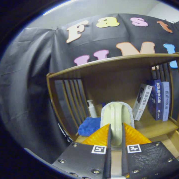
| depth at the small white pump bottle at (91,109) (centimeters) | 56 |
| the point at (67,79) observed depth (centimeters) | 46 |
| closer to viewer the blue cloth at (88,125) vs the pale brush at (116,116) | pale brush |
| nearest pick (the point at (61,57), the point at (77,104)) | point at (77,104) |
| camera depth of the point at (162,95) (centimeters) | 27 |
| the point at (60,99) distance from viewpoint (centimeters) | 73 |
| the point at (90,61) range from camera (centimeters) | 64 |
